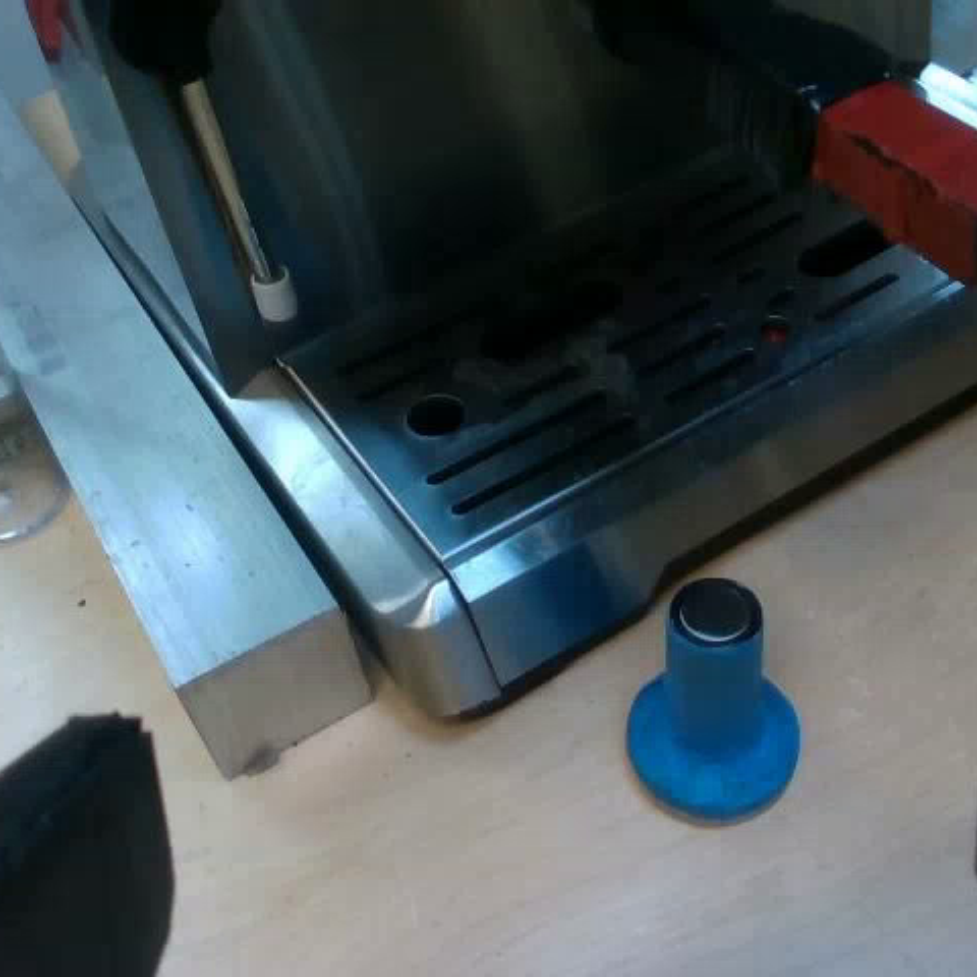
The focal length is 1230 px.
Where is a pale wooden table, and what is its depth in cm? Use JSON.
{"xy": [892, 591], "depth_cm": 40.4}
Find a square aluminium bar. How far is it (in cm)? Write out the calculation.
Position in the image: (139, 489)
Edge pixels: (30, 405), (162, 337)
Size in the image = √((162 - 30)² + (405 - 337)²) = 148 px
Physical size ≈ 5.1 cm
Distance from the camera = focal length × physical size / size in the image = 1230 × 5.1 / 148 = 42.4 cm
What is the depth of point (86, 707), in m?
0.406
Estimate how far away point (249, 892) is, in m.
0.357
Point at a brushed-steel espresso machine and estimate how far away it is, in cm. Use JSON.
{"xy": [383, 123], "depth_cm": 39.0}
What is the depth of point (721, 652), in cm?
31.4
